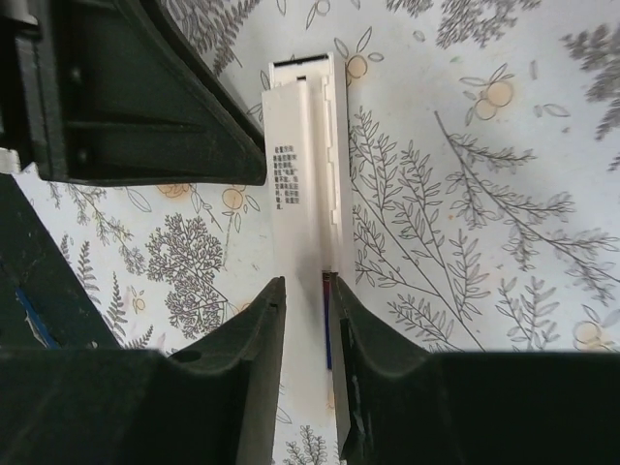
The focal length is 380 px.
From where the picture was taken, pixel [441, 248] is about 17.2 centimetres away.
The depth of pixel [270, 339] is 10.5 centimetres.
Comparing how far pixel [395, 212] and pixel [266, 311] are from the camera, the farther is pixel [395, 212].
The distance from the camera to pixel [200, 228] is 21.8 centimetres.
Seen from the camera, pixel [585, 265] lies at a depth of 15.3 centimetres.
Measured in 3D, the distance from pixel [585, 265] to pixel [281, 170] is 13.0 centimetres.
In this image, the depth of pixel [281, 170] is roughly 16.0 centimetres.
